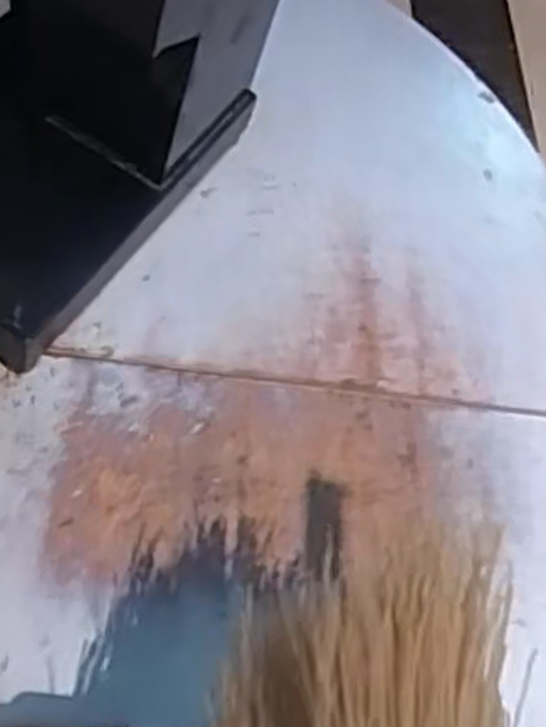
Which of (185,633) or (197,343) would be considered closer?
(185,633)

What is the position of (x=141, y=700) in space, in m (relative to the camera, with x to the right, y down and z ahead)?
(-0.095, 0.238, 0.704)

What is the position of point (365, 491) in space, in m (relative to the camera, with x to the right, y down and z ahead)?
(0.071, 0.103, 0.829)

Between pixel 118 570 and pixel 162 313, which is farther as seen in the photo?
pixel 162 313

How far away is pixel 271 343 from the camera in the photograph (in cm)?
87.5

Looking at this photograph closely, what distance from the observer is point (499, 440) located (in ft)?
2.892

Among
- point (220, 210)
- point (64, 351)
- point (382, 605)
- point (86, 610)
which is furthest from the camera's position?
point (220, 210)

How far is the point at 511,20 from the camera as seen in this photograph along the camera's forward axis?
8.292 feet

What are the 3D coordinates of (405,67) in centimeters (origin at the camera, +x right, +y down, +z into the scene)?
(13.7, -31.4, 105.4)

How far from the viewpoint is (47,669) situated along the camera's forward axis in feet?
2.298

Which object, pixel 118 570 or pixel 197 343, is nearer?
pixel 118 570

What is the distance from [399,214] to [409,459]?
0.836 ft

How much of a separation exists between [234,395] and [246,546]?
0.132 metres

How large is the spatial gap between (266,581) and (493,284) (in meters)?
0.382

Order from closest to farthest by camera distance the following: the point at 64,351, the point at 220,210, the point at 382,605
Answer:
the point at 382,605
the point at 64,351
the point at 220,210

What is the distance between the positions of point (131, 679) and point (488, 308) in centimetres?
47.7

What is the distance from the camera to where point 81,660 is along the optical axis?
27.79 inches

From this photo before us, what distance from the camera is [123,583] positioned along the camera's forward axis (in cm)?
72.8

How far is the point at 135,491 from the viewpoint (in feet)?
2.526

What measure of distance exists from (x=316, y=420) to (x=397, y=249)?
20.6 cm

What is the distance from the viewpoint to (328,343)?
34.91 inches

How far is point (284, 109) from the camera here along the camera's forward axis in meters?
0.980

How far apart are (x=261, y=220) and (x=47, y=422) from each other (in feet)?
0.984
